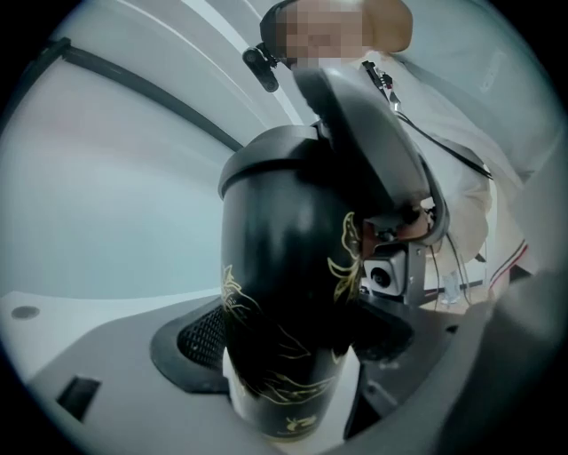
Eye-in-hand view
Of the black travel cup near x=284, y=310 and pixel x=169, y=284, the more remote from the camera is pixel x=169, y=284.
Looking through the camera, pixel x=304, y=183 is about 0.07 metres away.
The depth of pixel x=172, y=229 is 0.57 metres.
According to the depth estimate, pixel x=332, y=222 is 0.07 metres from the camera.
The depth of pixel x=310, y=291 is 0.07 metres.
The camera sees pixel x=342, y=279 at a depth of 0.07 metres.
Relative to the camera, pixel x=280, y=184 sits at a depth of 0.07 metres.
